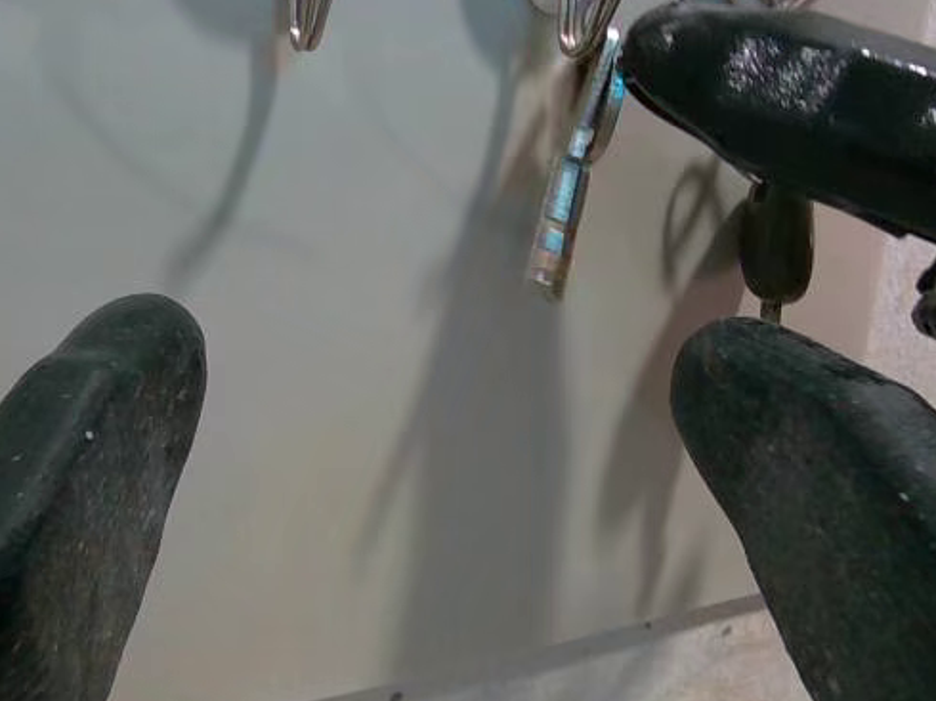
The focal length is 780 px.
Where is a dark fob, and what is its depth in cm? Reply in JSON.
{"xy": [776, 247], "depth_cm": 18.8}
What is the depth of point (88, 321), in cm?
9.0
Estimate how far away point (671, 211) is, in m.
0.20
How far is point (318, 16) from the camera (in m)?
0.15
